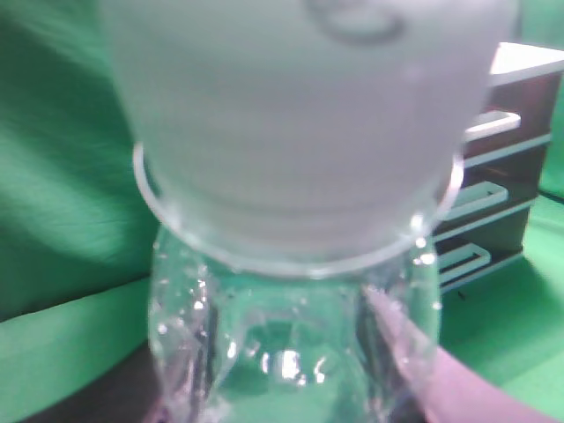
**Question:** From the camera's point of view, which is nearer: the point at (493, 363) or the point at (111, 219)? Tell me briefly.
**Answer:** The point at (493, 363), it seems.

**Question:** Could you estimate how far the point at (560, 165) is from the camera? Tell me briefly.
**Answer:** Maybe 77.4 centimeters.

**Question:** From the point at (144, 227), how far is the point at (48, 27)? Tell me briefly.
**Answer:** About 28.1 centimeters, straight-line.

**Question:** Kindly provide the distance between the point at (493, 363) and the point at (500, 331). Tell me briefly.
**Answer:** Around 5.2 centimeters, point to point.

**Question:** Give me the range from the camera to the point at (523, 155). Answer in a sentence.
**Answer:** It's about 55.1 centimeters away.

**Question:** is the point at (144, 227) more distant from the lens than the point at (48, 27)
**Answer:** Yes

